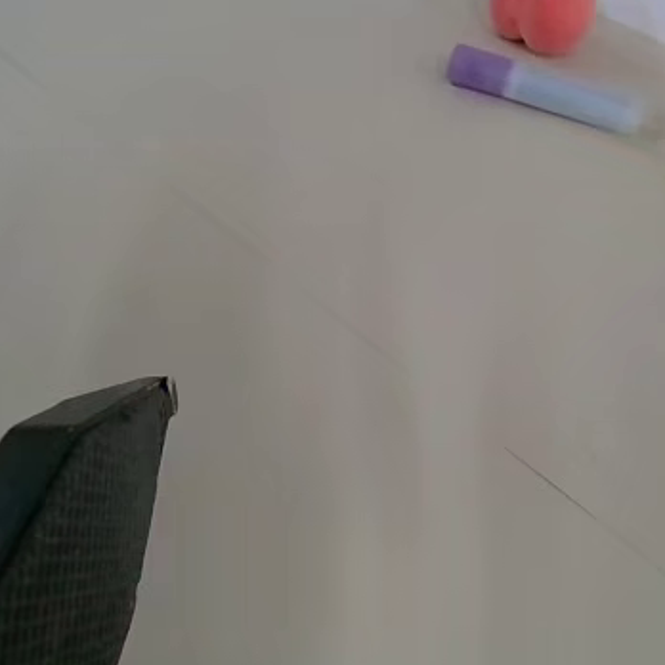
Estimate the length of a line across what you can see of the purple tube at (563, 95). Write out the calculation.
True span ~ 11.6 cm
Edges: (448, 61), (643, 120)
Apparent span = sqrt((643 - 448)**2 + (120 - 61)**2) = 204 px
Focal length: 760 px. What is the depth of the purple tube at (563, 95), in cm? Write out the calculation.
Depth = focal length * true span / apparent span = 760 * 11.6 / 204 = 43.2 cm
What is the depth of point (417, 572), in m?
0.203
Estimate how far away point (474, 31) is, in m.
0.501
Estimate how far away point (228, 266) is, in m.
0.283
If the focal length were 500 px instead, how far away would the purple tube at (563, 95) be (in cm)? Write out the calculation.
Depth = focal length * true span / apparent span = 500 * 11.6 / 204 = 28.4 cm
